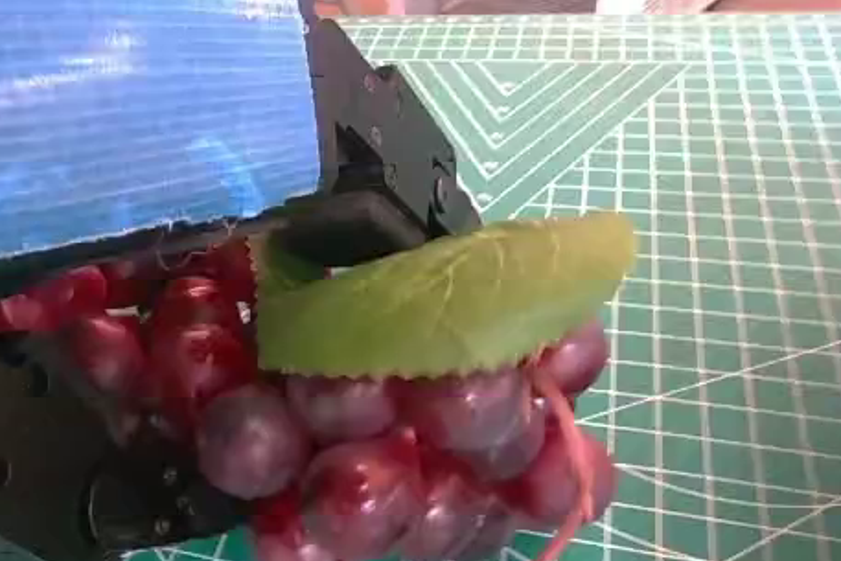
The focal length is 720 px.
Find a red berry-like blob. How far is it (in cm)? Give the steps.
Location: (343, 411)
Edges: (296, 409), (395, 414)
Apparent size = √((395 − 296)² + (414 − 409)²) = 99 px
Physical size ≈ 1.5 cm
Distance = focal length × physical size / apparent size = 720 × 1.5 / 99 = 10.9 cm
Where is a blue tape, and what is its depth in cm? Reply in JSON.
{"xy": [85, 67], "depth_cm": 5.6}
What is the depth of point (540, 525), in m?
0.121
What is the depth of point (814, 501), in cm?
13.8
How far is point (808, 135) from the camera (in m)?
0.219
